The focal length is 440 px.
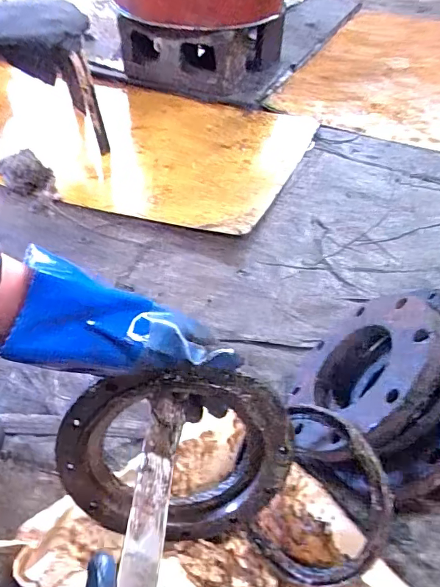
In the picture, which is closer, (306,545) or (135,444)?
(306,545)

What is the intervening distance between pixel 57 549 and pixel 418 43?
246.4cm

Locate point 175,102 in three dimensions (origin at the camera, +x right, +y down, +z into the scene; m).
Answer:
(-0.137, -0.592, 1.366)

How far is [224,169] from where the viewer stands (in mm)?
1083

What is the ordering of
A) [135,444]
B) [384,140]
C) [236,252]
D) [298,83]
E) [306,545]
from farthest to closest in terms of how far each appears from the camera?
[298,83] > [384,140] > [236,252] > [135,444] > [306,545]

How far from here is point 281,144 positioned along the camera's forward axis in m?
1.18

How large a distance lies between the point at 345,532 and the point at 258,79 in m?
1.47

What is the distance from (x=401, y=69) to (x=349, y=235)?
1.24 metres

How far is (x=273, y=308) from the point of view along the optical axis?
766mm

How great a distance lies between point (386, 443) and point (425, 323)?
14.5 cm

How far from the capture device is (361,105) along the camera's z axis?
1.45m

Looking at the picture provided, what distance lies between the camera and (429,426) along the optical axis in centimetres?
45.8

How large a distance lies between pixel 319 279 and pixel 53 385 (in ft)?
1.63

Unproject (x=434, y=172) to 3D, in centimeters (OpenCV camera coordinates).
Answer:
(55.6, -31.3, 114.0)

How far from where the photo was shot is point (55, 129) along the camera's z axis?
1.62 m

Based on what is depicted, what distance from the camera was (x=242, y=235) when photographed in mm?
880

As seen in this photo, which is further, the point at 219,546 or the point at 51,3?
the point at 51,3

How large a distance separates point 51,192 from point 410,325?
79.5 cm

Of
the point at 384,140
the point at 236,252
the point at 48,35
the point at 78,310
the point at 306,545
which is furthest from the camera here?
the point at 384,140

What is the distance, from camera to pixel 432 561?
49.5 cm

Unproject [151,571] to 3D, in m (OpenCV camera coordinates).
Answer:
(-0.050, 0.202, 0.319)

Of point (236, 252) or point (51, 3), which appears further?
point (51, 3)

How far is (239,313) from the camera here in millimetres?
757
